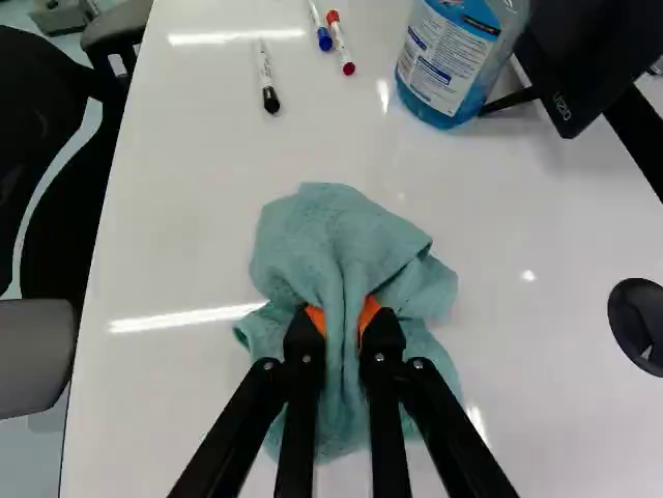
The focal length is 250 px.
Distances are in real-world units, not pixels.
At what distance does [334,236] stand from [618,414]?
27.3 cm

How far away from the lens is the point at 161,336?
204mm

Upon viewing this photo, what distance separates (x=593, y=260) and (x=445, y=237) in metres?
0.147

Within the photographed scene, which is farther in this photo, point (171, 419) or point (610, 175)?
point (610, 175)

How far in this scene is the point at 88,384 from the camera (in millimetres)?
190

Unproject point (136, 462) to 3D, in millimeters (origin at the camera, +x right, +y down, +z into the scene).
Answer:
(-148, 147, 173)

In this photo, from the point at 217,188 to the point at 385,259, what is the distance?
19.6 centimetres

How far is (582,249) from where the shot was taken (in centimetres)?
24.3

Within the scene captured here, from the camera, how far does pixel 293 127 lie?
0.945 ft

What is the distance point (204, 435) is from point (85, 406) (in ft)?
0.322

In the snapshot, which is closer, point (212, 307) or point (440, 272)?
point (440, 272)

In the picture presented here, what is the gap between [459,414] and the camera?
9.9 centimetres

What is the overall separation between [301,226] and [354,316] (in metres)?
0.077

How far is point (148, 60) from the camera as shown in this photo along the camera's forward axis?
32.4 centimetres

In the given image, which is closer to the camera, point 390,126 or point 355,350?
point 355,350

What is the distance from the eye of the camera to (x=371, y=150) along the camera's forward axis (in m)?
0.279

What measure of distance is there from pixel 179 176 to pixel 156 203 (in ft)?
0.120

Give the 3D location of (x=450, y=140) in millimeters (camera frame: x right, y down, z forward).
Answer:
(127, -138, 287)

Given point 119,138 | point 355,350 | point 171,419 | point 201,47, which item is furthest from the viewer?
point 201,47

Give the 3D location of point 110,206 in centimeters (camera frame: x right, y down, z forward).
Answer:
(-23.3, -5.2, 24.6)

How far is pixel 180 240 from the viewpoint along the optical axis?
235 millimetres

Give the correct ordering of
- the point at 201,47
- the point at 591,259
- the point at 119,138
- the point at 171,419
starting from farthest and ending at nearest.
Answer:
the point at 201,47
the point at 119,138
the point at 591,259
the point at 171,419

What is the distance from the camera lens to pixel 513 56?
1.134 feet
